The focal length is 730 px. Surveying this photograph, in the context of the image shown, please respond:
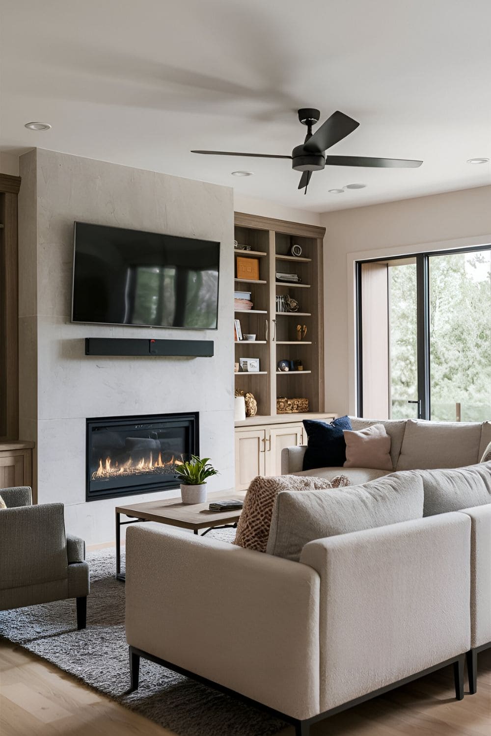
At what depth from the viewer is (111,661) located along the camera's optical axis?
316 cm

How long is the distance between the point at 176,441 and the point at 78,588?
263 cm

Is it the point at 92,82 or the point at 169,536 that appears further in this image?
the point at 92,82

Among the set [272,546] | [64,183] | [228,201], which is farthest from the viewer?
[228,201]

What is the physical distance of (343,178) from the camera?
6.16 m

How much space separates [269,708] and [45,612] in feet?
6.37

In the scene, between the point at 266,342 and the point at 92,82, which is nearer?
the point at 92,82

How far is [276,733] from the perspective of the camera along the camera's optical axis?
2.54 meters

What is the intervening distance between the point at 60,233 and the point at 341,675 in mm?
3920

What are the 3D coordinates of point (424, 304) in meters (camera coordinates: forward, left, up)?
(6.99, -1.72, 0.60)

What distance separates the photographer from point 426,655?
2629 millimetres

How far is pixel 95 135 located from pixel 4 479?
243 cm

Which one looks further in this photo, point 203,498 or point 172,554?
point 203,498

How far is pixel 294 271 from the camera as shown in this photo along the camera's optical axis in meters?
7.93

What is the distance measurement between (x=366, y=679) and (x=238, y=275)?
197 inches

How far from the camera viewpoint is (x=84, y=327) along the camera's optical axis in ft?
17.7

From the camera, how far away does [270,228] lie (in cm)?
719

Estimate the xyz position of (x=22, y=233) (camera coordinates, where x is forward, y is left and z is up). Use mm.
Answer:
(5344, 1632, 982)

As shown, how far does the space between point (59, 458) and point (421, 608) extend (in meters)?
3.30

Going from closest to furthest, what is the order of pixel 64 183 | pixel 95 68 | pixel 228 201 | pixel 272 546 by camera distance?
pixel 272 546 < pixel 95 68 < pixel 64 183 < pixel 228 201

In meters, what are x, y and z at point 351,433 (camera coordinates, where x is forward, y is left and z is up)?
(5.68, -0.83, -0.51)

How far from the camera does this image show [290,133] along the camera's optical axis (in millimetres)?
4977

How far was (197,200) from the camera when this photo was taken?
6.18 m
